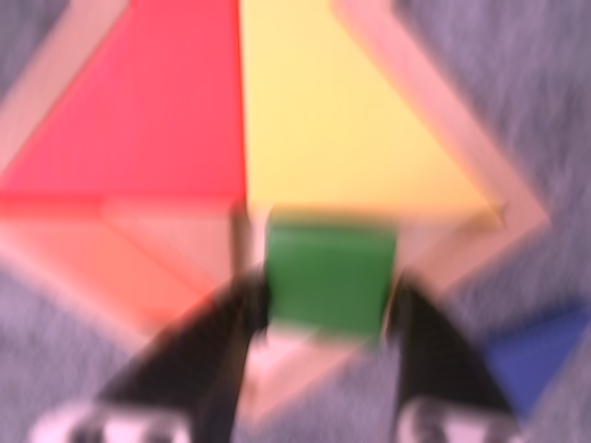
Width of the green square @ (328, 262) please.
The true width of the green square @ (328, 262) is 3.6 cm.
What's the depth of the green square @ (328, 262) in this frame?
The camera depth at the green square @ (328, 262) is 11.8 cm.
